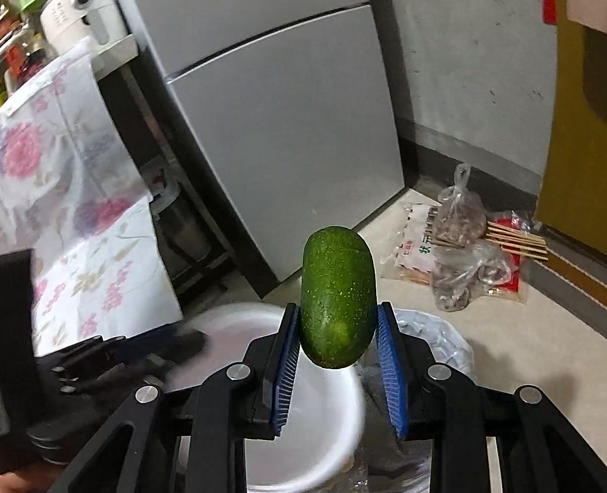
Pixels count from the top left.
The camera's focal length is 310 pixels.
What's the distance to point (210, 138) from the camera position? around 56.1 centimetres
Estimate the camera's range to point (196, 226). around 85.3 centimetres
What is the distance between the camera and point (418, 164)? around 96.6 centimetres
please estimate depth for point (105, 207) around 52.5 centimetres
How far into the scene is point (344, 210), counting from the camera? around 86.7 centimetres
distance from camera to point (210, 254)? around 91.1 centimetres
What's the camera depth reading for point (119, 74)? around 51.3 centimetres
